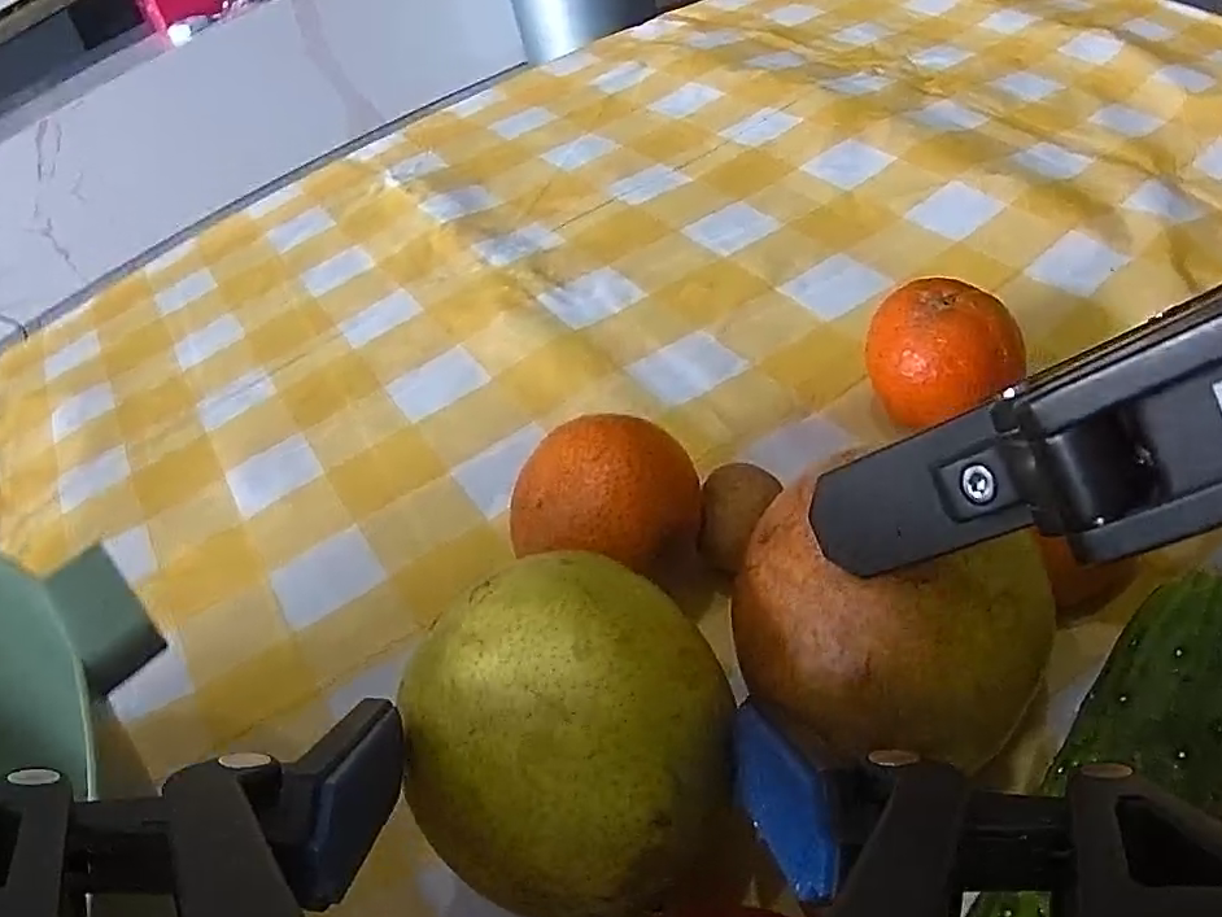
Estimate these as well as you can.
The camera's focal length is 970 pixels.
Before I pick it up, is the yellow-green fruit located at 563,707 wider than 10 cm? nope
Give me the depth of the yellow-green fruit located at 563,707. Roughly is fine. 14 cm
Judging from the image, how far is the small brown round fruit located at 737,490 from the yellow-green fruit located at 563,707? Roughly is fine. 10 cm
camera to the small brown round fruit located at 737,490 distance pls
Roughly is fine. 23 cm
